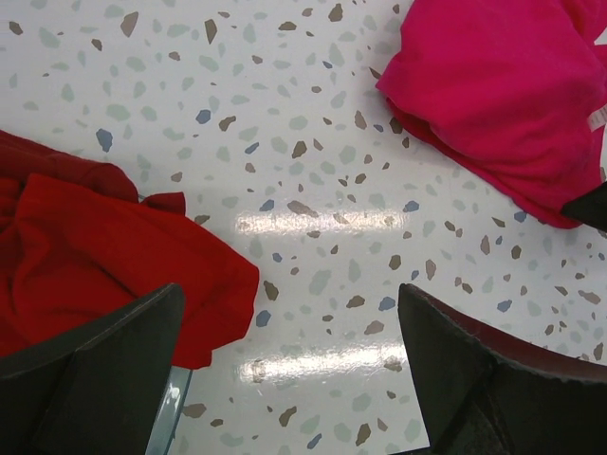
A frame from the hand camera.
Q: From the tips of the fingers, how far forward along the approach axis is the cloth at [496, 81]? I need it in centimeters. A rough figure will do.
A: 26 cm
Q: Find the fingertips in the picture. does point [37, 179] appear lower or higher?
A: higher
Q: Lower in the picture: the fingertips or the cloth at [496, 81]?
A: the fingertips
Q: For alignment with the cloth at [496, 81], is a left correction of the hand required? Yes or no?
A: no
